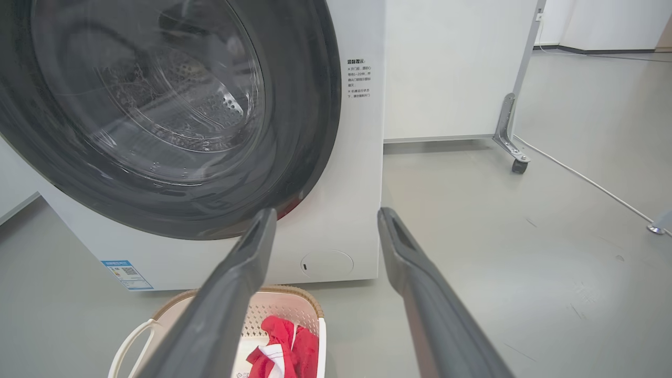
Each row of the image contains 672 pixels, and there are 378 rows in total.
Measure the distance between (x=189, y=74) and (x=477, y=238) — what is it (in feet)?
2.525

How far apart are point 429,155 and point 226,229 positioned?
0.993 meters

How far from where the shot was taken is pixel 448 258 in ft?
2.246

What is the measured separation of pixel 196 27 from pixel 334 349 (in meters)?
0.590

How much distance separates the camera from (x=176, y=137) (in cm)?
43.5

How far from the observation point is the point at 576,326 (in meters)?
0.506

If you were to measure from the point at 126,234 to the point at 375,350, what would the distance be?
545mm

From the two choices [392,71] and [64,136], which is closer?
[64,136]

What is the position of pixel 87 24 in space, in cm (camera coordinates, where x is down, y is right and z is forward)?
(-24.6, -33.3, 32.7)

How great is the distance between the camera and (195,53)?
0.368 metres

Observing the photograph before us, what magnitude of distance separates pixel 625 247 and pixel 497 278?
1.246ft

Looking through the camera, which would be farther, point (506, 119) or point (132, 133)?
point (506, 119)

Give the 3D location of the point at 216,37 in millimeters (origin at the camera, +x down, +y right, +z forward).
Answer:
(-234, -164, 350)

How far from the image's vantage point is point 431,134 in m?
1.086

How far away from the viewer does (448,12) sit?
830 mm

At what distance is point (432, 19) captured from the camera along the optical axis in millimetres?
845

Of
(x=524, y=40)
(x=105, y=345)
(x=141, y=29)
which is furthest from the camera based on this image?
(x=524, y=40)

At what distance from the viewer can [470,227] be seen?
0.771 m

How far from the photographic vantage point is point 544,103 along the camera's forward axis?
1.511 metres

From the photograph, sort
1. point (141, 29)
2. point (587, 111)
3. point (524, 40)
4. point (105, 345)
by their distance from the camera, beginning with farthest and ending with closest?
point (587, 111)
point (524, 40)
point (105, 345)
point (141, 29)

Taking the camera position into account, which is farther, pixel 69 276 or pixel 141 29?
pixel 69 276

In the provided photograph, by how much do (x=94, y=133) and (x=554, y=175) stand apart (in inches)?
51.85

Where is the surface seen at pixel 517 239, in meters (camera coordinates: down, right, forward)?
(0.089, 0.509, 0.714)
